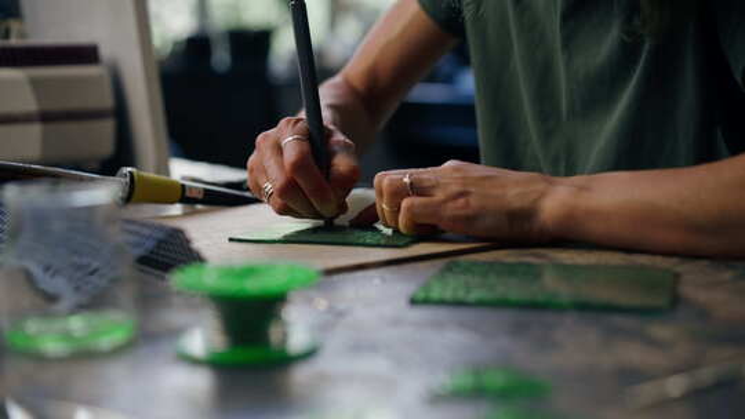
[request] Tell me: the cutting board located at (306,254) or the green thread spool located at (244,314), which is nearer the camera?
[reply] the green thread spool
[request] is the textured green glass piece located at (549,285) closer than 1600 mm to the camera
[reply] yes
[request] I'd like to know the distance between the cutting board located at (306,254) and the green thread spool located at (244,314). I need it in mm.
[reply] approximately 211 mm
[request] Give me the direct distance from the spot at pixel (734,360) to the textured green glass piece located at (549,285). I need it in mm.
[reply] approximately 135 mm
